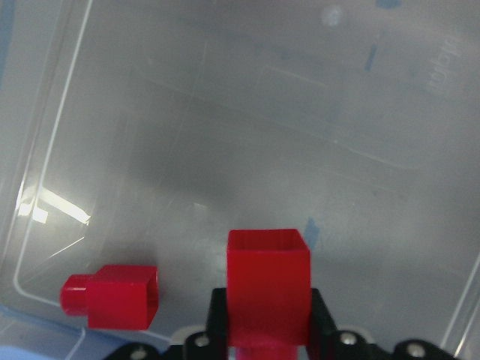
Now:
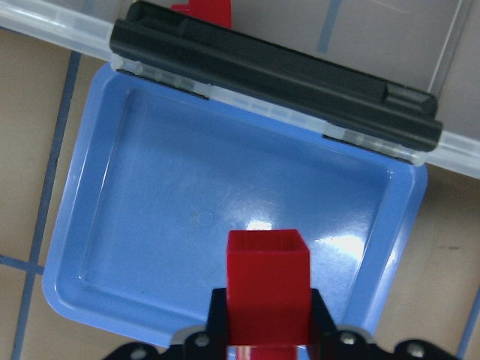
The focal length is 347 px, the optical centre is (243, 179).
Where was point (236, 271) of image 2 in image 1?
moved
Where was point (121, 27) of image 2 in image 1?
out of view
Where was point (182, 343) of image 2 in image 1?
on the gripper
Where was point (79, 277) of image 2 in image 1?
out of view
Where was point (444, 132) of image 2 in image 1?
out of view
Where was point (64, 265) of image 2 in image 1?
out of view
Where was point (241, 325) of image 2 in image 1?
moved
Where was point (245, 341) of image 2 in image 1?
moved
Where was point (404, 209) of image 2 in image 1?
out of view
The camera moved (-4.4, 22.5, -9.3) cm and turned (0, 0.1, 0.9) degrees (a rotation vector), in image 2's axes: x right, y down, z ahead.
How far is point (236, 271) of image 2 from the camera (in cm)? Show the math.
Match in image 1: it moved, so can't triangulate
Estimated depth ≈ 14.1 cm
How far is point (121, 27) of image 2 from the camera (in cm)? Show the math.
Match in image 1: out of view, so can't triangulate
Estimated depth ≈ 17.7 cm
